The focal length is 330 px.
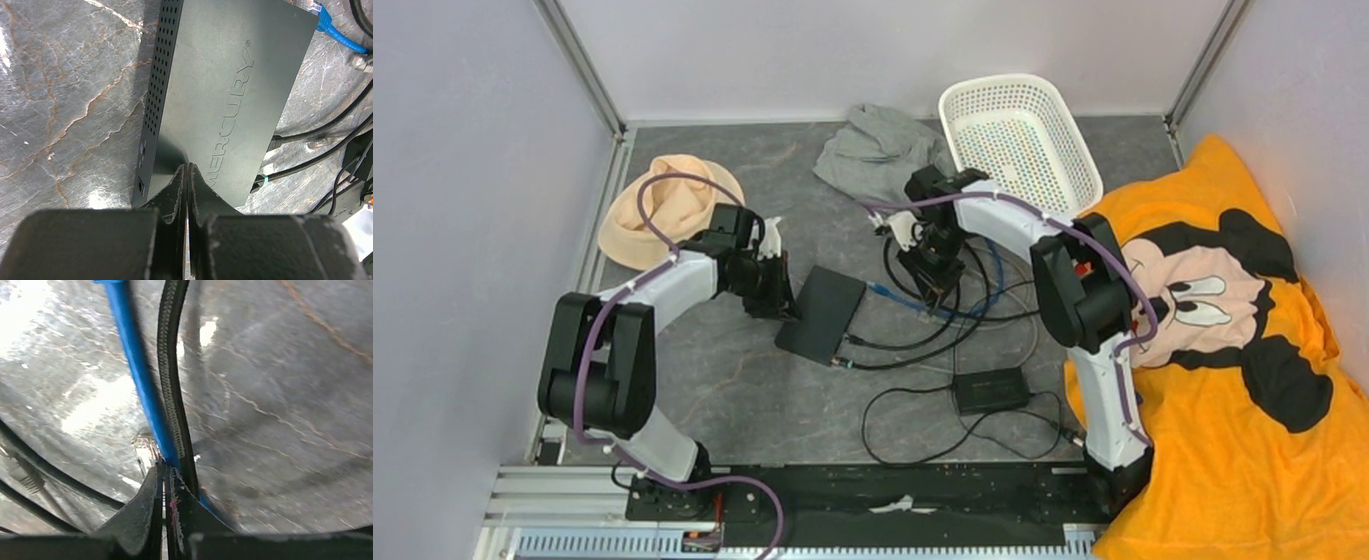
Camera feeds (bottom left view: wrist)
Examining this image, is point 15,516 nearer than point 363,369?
No

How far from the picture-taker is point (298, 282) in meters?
0.093

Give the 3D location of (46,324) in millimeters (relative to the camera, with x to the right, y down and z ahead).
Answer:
(-55, -38, 128)

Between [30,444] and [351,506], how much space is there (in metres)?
0.166

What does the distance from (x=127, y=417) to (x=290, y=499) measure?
8.1cm

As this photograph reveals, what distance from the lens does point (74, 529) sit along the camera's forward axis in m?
0.232

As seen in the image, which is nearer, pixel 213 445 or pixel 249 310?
pixel 249 310

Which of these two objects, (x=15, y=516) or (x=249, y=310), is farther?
(x=15, y=516)

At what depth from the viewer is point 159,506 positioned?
0.322 ft

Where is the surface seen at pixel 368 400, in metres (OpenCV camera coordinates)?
(0.058, -0.006, 0.108)

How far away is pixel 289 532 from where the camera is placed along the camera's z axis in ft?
0.530

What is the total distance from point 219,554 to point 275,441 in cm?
10.3

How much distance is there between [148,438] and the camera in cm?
14.9

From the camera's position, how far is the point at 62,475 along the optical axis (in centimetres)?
19.0

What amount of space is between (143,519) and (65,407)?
9.0cm

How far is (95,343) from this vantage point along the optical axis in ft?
0.417

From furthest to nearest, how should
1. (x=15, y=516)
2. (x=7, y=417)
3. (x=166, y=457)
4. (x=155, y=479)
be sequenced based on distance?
(x=15, y=516)
(x=7, y=417)
(x=166, y=457)
(x=155, y=479)

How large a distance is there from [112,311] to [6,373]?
0.076m

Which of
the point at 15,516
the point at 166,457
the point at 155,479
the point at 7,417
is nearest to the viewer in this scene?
the point at 155,479

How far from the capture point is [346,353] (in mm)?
101

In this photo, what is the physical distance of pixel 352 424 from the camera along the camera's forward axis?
0.116 m

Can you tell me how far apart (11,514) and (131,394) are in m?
0.190

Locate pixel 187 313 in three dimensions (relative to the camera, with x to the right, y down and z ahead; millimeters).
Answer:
(0, -34, 109)
